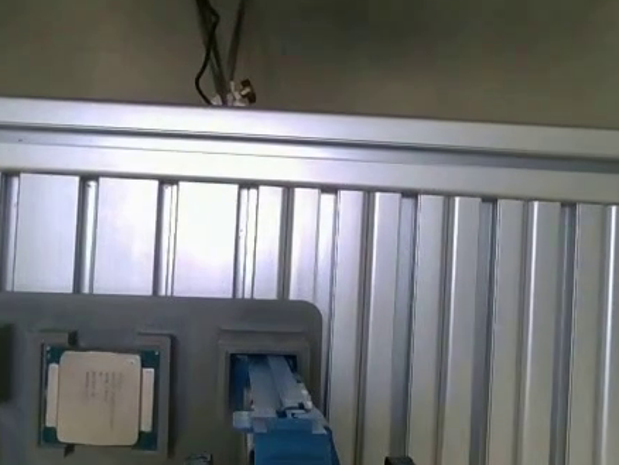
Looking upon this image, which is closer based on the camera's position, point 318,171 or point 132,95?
point 318,171

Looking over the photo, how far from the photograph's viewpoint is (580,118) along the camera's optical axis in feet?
3.97

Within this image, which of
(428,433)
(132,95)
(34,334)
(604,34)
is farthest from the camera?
(604,34)

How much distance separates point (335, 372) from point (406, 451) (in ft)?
0.17

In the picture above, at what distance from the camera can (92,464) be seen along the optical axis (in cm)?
24.8

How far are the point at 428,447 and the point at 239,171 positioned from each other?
0.16m

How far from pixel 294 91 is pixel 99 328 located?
37.27 inches

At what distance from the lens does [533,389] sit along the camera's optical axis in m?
0.28

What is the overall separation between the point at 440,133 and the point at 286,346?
0.437ft

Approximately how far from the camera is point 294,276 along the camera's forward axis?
0.27 m

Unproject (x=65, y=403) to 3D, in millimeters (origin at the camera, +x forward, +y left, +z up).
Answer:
(236, 109, -76)

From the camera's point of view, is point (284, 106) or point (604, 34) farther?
point (604, 34)

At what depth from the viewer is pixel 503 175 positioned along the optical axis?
11.37 inches

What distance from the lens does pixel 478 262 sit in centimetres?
28.5

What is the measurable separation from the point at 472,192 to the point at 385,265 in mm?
57

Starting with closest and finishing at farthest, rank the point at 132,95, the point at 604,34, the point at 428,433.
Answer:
the point at 428,433
the point at 132,95
the point at 604,34

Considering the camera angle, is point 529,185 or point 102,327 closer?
point 102,327

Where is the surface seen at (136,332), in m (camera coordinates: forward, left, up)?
(0.254, 0.081, -0.047)

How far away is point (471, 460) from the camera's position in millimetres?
277

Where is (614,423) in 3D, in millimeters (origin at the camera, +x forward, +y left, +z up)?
(286, -150, -95)

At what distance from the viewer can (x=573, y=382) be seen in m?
0.28

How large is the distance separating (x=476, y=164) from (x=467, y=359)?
9.7 centimetres

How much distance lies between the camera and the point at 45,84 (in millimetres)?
1083
